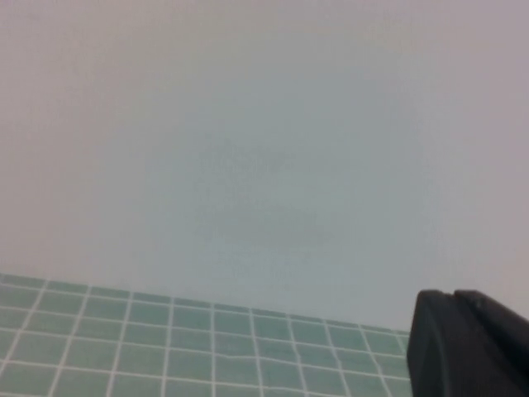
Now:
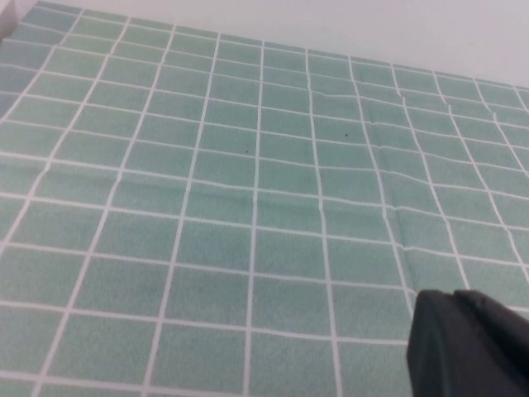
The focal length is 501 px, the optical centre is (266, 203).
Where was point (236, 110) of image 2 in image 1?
[142, 384]
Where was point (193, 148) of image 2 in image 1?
out of view
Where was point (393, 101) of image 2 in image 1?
[289, 359]
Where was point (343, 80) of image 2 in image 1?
[245, 337]
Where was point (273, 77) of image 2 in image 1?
[179, 340]
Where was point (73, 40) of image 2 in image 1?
out of view
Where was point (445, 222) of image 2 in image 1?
out of view
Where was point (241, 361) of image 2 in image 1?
out of view
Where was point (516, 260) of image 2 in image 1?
out of view
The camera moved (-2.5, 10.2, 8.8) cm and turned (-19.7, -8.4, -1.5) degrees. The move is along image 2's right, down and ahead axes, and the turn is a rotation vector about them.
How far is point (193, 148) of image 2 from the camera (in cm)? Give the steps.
Match in image 1: out of view, so can't triangulate
Depth ≈ 51.6 cm
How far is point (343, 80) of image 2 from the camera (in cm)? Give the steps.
Match in image 1: (245, 337)
Lens distortion: small
With the camera's turn undone = (245, 337) rotated by (19.7, 8.4, 1.5) degrees = (318, 162)
Disparity in y = 162 - 80 = 82 px
Pixels from centre = 162 - 203 = -41 px
Depth = (focal length * move down - pixels from centre * move ahead) / disparity = (501 * 10.2 - (-41) * 8.8) / 82 = (5110.2 - (-360.8)) / 82 = 5471 / 82 = 66.7 cm
